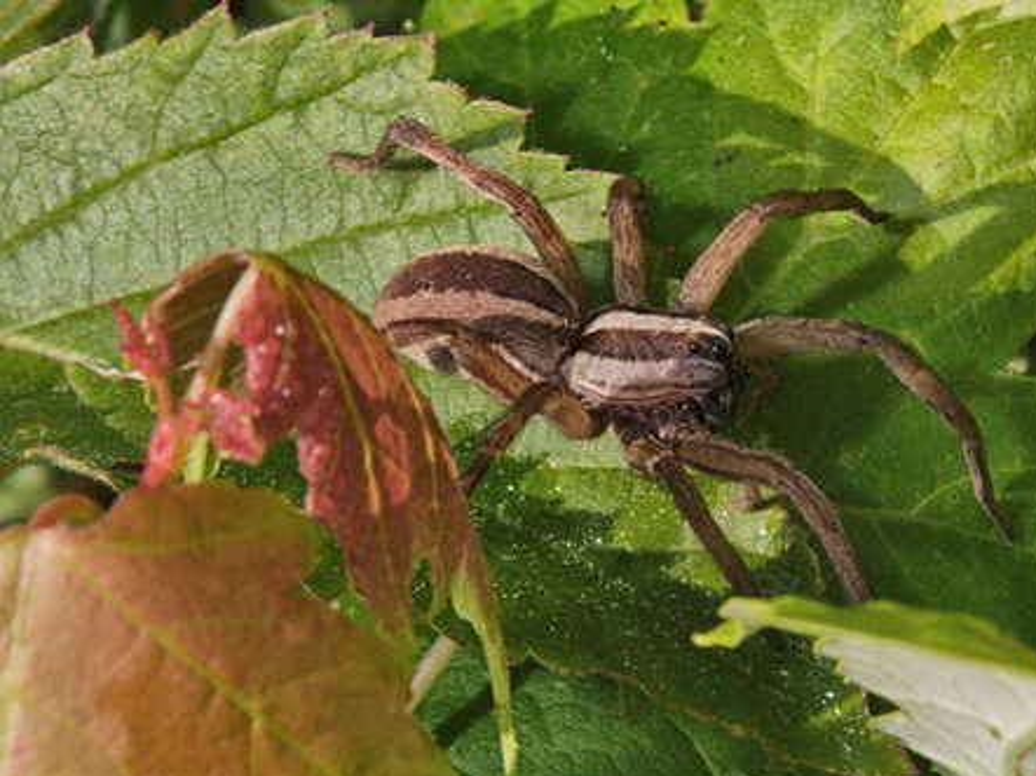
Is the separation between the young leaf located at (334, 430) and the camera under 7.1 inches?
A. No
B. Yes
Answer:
B
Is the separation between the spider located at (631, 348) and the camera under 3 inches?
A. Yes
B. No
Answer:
B
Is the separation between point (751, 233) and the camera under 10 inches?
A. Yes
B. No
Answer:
A
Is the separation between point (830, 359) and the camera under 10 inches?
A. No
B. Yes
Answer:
B
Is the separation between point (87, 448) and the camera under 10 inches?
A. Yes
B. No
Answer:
A
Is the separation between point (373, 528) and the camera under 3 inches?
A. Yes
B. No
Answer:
B
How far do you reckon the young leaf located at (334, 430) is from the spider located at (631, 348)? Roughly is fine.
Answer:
2 inches.
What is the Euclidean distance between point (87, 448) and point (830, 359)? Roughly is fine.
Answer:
2 inches.
